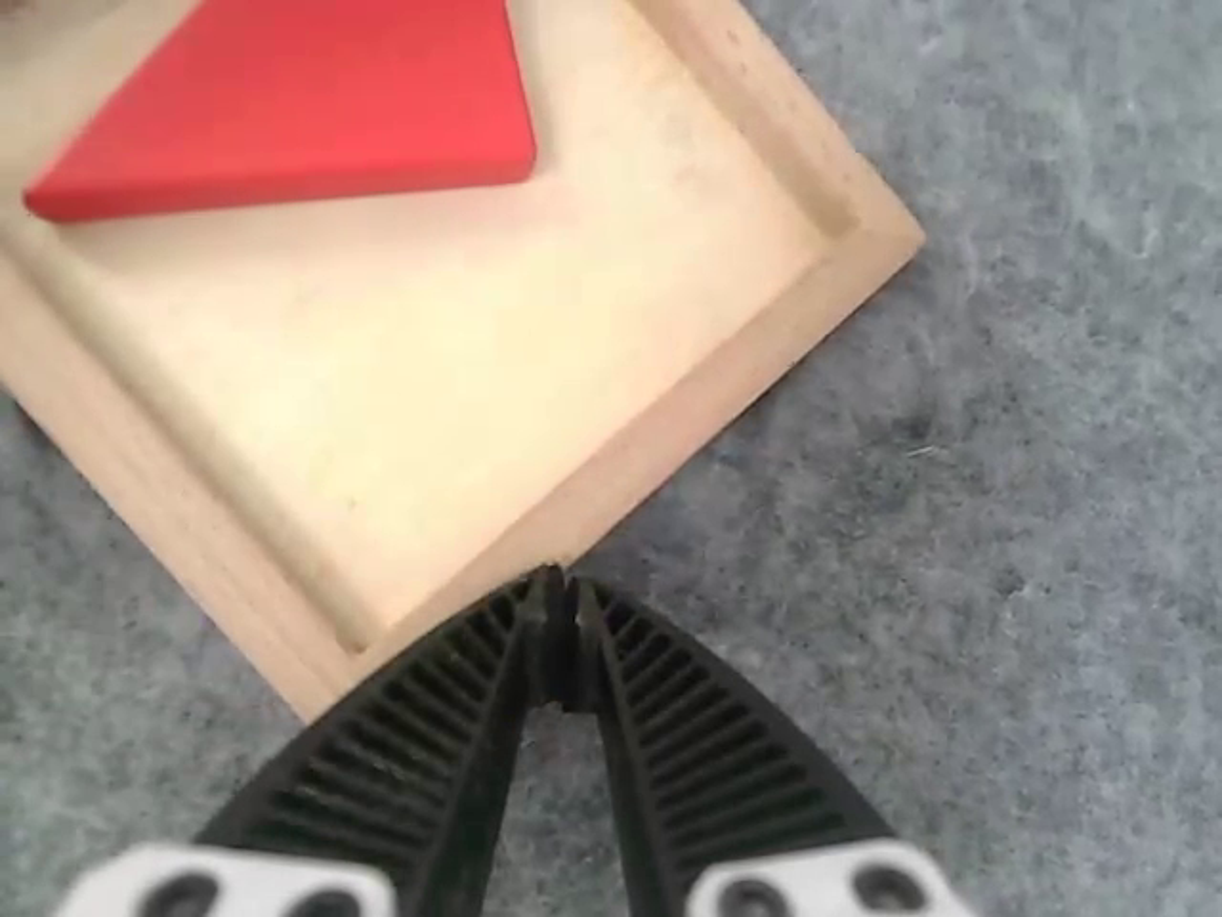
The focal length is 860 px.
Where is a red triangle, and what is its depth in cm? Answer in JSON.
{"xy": [308, 94], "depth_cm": 12.8}
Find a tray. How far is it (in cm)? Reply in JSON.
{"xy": [726, 400], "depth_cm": 14.1}
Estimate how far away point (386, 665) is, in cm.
10.0
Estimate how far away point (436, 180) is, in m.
0.134
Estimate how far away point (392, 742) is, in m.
0.088
